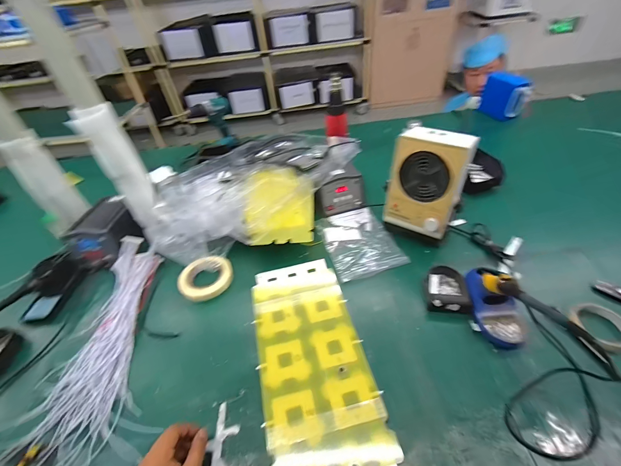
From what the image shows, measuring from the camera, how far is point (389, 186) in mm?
673

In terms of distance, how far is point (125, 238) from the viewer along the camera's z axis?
731 mm

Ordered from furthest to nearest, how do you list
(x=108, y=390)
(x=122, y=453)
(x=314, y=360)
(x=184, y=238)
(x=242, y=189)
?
(x=242, y=189) > (x=184, y=238) > (x=108, y=390) > (x=122, y=453) > (x=314, y=360)

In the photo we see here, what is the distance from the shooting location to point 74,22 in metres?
1.507

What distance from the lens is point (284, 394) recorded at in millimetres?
356

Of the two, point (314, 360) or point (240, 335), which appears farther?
point (240, 335)

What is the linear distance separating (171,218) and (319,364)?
1.627ft

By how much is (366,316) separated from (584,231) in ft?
3.775

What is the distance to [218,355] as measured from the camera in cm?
54.7

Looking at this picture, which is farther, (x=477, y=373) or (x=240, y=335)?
(x=240, y=335)

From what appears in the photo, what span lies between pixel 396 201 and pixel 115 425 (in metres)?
0.674

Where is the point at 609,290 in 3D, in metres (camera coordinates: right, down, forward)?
(0.578, 0.111, 0.558)

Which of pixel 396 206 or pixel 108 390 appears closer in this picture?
pixel 108 390

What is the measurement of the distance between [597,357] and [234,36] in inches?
107.16

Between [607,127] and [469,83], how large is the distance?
1.905 feet

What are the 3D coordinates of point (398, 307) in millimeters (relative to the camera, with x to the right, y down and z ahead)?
(177, 150, 579)

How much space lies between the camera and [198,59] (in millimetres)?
2402

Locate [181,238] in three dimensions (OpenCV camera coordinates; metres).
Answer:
(-0.299, 0.013, 0.670)

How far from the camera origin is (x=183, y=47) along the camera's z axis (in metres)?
2.300

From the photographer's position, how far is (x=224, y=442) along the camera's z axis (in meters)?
0.442

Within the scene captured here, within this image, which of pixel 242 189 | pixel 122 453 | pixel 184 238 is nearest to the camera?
pixel 122 453

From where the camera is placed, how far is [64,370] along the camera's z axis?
1.753ft

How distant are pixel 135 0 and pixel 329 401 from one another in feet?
9.398
